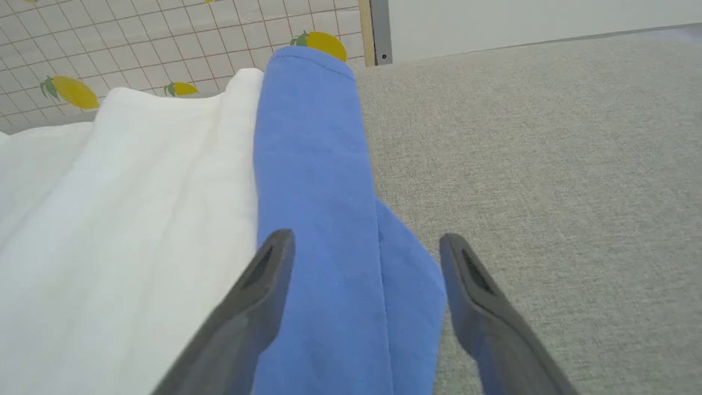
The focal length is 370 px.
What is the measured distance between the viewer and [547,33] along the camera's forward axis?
0.952 meters

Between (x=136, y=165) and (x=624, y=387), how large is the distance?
10.71 inches

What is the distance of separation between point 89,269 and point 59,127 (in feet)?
0.673

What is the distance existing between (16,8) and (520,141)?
987 mm

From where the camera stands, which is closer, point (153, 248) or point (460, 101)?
point (153, 248)

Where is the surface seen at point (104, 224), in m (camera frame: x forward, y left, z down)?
(0.195, 0.132, 0.015)

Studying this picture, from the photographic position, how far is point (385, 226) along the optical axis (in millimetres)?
160

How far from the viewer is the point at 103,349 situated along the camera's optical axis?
0.465 ft

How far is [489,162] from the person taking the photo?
19.8 cm

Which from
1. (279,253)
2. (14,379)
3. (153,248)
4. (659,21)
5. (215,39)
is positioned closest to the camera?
(279,253)

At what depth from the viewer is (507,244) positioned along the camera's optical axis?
0.156 m

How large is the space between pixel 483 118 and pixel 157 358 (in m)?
0.215

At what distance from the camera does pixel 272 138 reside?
0.213 metres

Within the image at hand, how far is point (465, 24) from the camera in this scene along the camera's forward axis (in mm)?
942

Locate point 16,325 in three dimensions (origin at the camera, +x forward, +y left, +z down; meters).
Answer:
(0.154, 0.146, 0.056)

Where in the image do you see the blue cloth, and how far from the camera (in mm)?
[323,240], 155 mm

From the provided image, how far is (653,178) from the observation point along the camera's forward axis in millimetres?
178

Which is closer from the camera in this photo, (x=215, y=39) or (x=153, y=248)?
(x=153, y=248)
